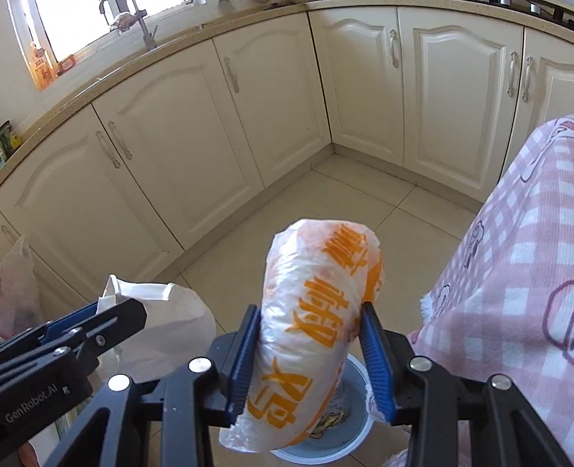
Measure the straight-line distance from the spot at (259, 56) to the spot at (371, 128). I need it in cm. 54.3 cm
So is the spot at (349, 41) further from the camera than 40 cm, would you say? yes
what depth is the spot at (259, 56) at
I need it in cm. 85.3 cm
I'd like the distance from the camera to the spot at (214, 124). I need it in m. 0.889 m
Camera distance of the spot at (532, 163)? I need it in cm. 16.0 cm
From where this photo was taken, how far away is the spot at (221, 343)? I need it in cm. 9.2 cm
